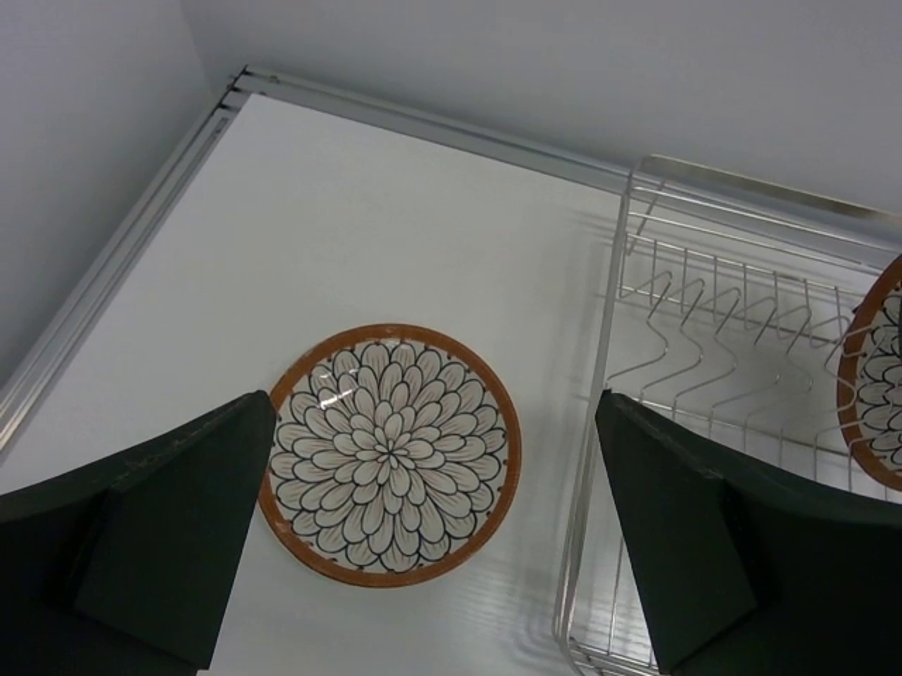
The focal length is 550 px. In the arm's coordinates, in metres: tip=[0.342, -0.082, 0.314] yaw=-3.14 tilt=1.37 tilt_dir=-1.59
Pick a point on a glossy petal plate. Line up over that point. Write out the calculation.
Glossy petal plate: pixel (392, 475)
Spot straight below the gripper: (401, 553)
Offset right in the image ≈ -0.009 m
Offset up in the image ≈ 0.059 m
Image right, in the arm's axes = (cos(yaw), sin(yaw)) = (cos(-3.14), sin(-3.14)) = (-1.000, -0.002)
Image up, in the arm's axes = (-sin(yaw), cos(yaw)) = (0.002, -1.000)
Move = offset right × image right + offset up × image up = -0.009 × (-1.000, -0.002) + 0.059 × (0.002, -1.000) = (0.009, -0.059) m
New position = tip + move = (0.342, -0.082) + (0.009, -0.059) = (0.351, -0.141) m
Distance to move = √(0.009² + (-0.059)²) = 0.060 m
Lined up already (within 0.02 m)? 0.060 ≥ 0.02, so no
